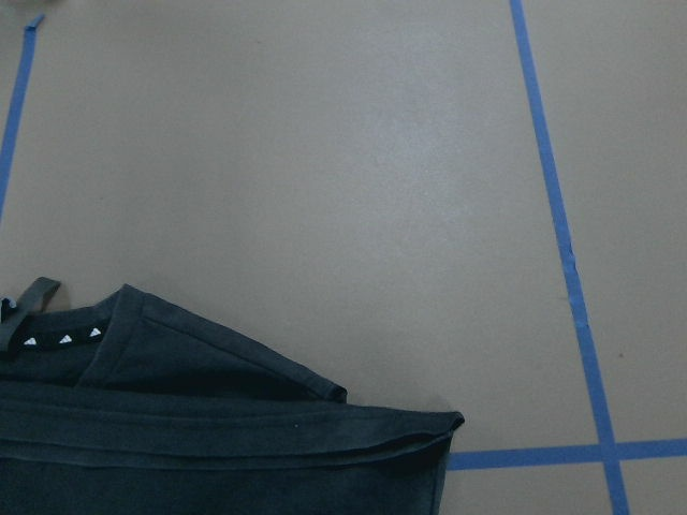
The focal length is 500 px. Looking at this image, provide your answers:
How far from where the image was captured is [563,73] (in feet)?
1.297

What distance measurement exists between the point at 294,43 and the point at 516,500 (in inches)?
14.30

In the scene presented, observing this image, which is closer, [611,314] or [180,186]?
[611,314]

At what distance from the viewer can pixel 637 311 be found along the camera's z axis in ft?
1.081

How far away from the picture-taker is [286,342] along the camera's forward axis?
0.321 meters

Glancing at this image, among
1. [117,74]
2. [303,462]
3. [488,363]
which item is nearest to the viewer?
[303,462]

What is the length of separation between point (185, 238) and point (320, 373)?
132mm

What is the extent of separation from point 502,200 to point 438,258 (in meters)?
0.066

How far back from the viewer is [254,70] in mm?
392

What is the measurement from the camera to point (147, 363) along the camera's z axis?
12.22 inches

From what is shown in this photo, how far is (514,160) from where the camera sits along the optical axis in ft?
1.206

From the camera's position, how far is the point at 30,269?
0.334m

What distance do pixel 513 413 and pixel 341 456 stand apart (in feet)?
0.357

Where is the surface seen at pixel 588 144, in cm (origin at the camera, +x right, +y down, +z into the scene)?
(18.3, -8.4, 37.3)

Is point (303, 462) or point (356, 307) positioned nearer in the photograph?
point (303, 462)

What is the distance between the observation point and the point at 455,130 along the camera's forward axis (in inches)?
14.80

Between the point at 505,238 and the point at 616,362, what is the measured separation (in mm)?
106

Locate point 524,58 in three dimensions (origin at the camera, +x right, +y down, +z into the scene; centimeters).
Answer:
(14.5, -15.9, 40.0)

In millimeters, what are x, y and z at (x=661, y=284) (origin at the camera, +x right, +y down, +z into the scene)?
(215, 20, 336)

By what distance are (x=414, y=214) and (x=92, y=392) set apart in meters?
0.238

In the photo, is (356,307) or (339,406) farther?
(356,307)

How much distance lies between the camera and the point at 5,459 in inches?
11.35

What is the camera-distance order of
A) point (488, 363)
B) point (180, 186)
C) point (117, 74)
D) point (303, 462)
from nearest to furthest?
point (303, 462) < point (488, 363) < point (180, 186) < point (117, 74)
